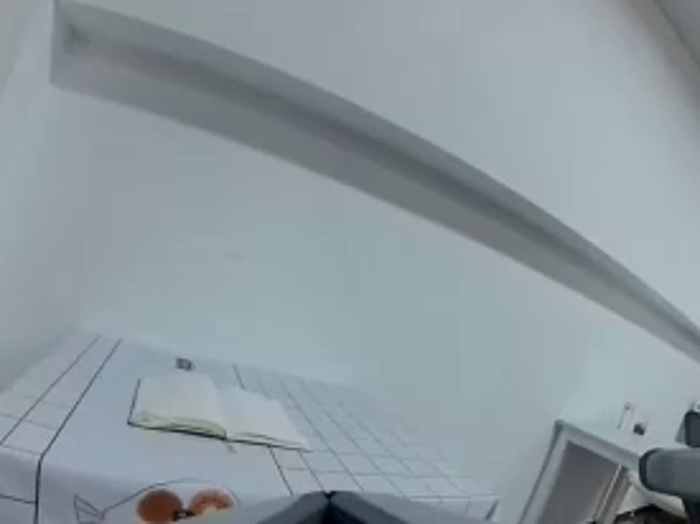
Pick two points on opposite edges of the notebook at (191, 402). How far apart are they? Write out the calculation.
Physical size ≈ 28.2 cm
Opposite edges: (136, 395), (289, 417)
Size in pixels = √((289 − 136)² + (417 − 395)²) = 155 px
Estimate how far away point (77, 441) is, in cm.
41.2
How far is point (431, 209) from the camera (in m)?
1.200
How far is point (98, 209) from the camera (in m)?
0.841
